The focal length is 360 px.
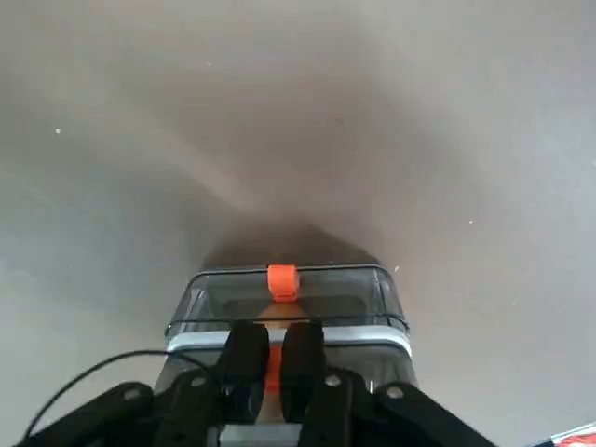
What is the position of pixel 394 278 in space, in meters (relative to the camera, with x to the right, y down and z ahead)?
(0.060, 0.033, 0.230)

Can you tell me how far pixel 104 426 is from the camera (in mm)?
88

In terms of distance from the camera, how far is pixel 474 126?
6.81 inches

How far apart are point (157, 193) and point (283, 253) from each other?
81mm

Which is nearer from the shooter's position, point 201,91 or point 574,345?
point 201,91

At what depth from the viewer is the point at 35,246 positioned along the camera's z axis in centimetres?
22.6

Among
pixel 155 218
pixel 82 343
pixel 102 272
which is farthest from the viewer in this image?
pixel 82 343

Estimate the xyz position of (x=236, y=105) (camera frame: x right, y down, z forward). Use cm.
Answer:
(-3.1, -5.8, 17.2)

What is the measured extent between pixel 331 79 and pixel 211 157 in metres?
0.07

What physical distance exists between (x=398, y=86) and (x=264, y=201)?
90 mm

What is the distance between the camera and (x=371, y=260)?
0.728ft

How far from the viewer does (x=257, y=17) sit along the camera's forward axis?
151 mm

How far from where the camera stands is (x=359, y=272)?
0.706 ft

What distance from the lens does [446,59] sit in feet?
0.52

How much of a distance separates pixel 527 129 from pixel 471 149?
0.087 ft

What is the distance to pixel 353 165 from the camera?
18.7 cm

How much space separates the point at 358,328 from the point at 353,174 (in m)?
0.08

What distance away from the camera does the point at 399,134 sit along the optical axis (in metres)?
0.18

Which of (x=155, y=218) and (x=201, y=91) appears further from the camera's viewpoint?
(x=155, y=218)

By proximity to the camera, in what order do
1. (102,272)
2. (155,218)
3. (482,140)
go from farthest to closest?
1. (102,272)
2. (155,218)
3. (482,140)

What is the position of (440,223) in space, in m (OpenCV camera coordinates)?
(0.080, -0.002, 0.205)

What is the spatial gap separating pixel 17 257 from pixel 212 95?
0.579 feet
